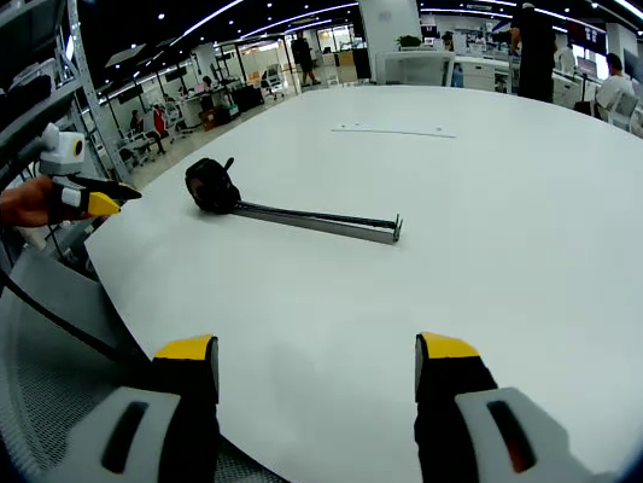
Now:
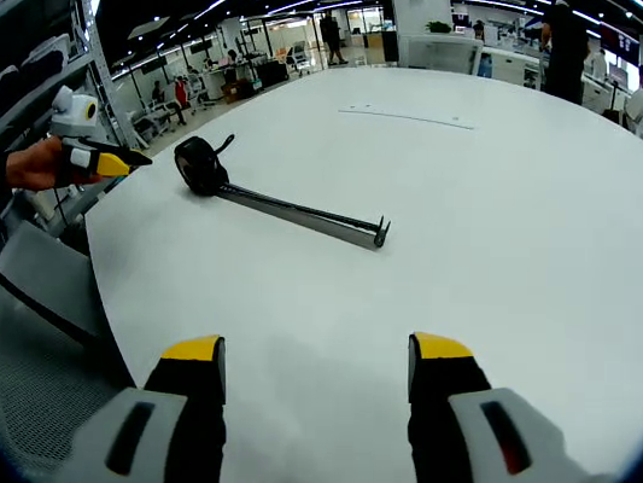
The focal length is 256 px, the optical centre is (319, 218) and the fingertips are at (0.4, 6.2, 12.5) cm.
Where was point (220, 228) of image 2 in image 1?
[233, 243]
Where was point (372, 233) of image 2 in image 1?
[389, 230]
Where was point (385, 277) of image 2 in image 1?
[399, 274]
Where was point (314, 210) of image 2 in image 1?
[330, 216]
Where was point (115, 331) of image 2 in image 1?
[140, 351]
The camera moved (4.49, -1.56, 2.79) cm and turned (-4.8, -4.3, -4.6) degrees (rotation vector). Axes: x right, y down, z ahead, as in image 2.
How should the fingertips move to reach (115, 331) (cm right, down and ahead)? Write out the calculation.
In image 1: (140, 351)
Lens distortion: too large to triangulate
Depth ~ 19.9 cm
Right of the camera ~ -23.2 cm
Down from the camera ~ 12.9 cm
From the fingertips = (right, down, depth) - fingertips = (-23.2, 12.9, 19.9) - (0.4, 6.2, 12.5) = (-23.6, 6.7, 7.4) cm
Would the fingertips close on that exact spot? no
